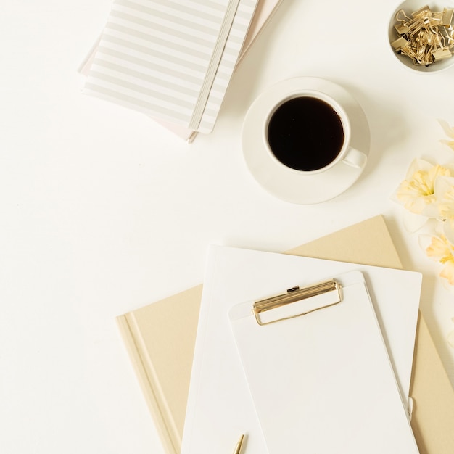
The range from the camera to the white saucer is 79.5cm.
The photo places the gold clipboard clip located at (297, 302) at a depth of 80.2cm.
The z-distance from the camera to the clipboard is 80.2cm.
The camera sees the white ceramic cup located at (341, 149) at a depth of 75.5cm.
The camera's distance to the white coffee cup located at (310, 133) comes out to 77.1cm.
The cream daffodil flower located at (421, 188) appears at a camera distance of 78.3cm.
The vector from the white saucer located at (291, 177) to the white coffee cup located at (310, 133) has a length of 5.6cm.
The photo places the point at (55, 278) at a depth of 83.5cm.
